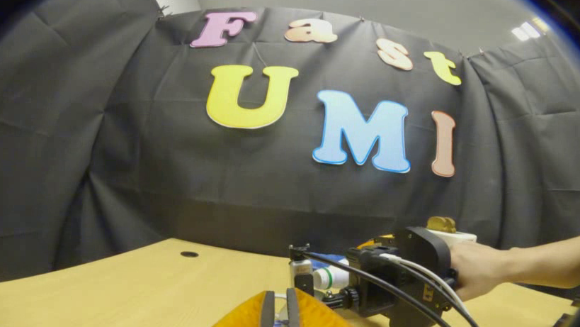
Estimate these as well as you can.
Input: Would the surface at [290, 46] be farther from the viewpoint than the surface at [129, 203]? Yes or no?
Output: Yes.
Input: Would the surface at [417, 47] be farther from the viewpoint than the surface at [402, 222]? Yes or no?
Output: Yes.
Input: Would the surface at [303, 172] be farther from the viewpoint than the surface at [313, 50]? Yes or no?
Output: No.
